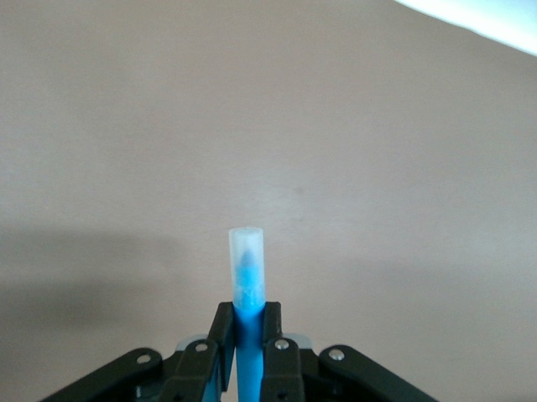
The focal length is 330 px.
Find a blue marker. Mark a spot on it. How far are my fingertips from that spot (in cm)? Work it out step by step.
Where the fingertips would meet: at (249, 320), depth ≈ 16.4 cm
Blue marker: at (245, 239), depth ≈ 14.4 cm
Ahead = object depth - fingertip depth = 14.4 - 16.4 = -2.0 cm
Right of the fingertips ≈ 0.0 cm
Down from the fingertips ≈ -4.3 cm
Total distance = sqrt(ahead^2 + right^2 + down^2) = sqrt((-2.0)^2 + 0.0^2 + (-4.3)^2) = 4.7 cm
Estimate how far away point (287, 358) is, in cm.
10.9
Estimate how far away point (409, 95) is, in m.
0.427
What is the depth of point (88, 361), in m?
0.304
